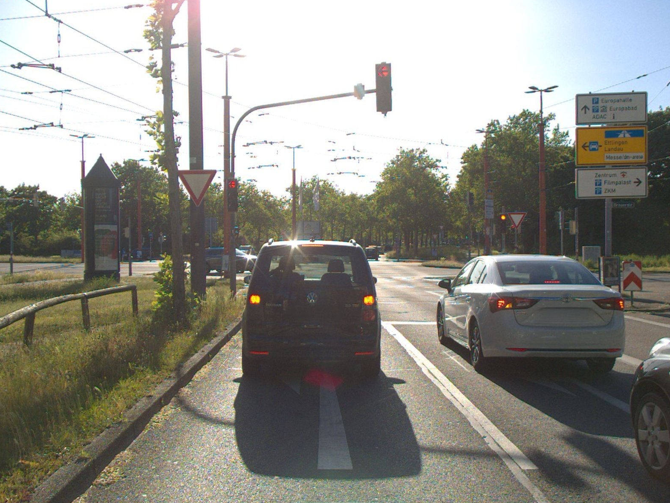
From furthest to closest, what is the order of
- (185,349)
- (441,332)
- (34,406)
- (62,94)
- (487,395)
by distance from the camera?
(62,94), (441,332), (185,349), (487,395), (34,406)

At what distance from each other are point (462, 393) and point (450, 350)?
132 inches

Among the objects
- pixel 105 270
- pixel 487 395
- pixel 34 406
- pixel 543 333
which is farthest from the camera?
pixel 105 270

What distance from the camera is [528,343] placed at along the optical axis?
8.21 metres

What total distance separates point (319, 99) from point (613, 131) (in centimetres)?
1067

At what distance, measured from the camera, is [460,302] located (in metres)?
10.3

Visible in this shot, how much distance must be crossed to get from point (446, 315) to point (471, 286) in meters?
1.76

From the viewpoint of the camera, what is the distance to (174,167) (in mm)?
12275

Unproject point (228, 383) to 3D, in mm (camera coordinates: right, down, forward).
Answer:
(-1234, 1454, 7932)

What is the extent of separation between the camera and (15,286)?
26.1m

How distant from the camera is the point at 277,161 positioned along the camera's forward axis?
32.6 meters

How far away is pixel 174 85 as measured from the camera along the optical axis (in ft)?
40.3

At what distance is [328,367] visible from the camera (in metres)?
8.65

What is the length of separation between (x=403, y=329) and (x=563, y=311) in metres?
5.48

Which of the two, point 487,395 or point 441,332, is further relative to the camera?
point 441,332

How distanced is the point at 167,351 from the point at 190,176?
637cm

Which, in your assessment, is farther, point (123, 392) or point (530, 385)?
point (530, 385)

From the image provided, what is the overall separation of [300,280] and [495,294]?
2.70 m

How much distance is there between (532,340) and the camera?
8167mm

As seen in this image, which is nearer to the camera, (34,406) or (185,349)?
(34,406)

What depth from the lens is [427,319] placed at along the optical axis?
614 inches

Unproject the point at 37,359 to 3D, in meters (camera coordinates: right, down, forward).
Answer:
(-3.08, 1.06, 7.05)

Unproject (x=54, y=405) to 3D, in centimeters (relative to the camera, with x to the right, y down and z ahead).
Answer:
(-242, 127, 590)
